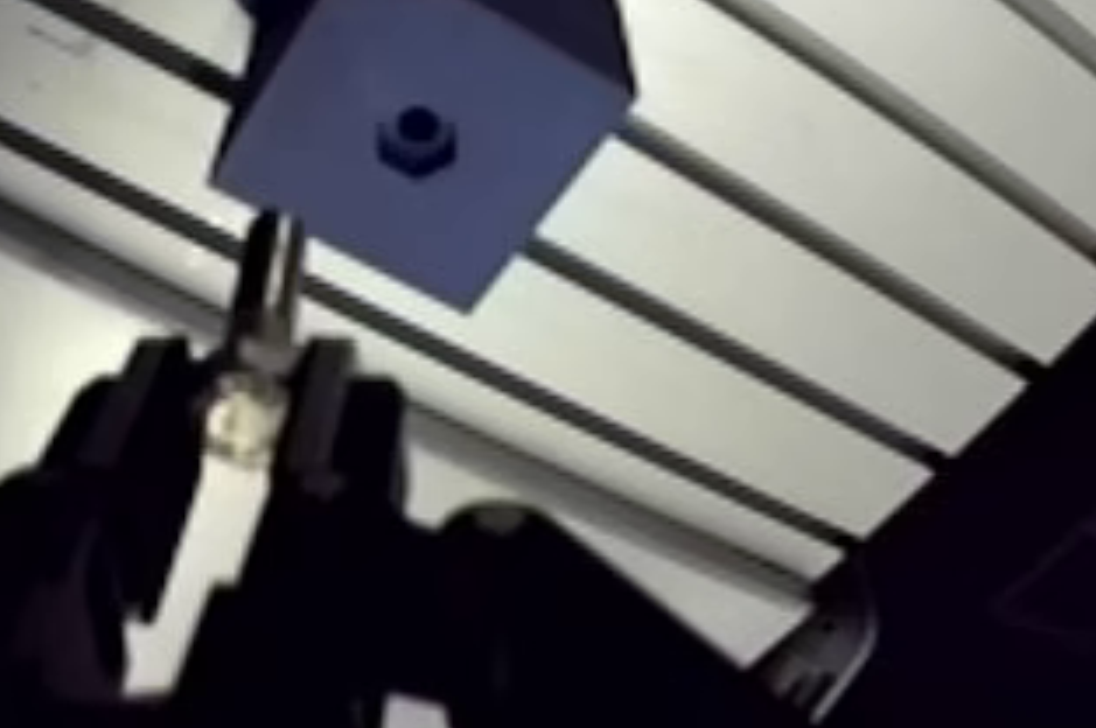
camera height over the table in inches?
About 13.4 inches.
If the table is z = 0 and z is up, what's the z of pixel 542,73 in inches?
About 2.7 inches.
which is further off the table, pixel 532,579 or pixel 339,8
Pixel 532,579.
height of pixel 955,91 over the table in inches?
About 0.0 inches.
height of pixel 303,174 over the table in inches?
About 2.8 inches.
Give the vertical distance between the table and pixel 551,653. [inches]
About 10.4 inches.
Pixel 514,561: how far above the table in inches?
About 10.0 inches.
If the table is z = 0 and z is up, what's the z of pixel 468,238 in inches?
About 2.8 inches.
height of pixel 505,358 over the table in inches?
About 0.0 inches.
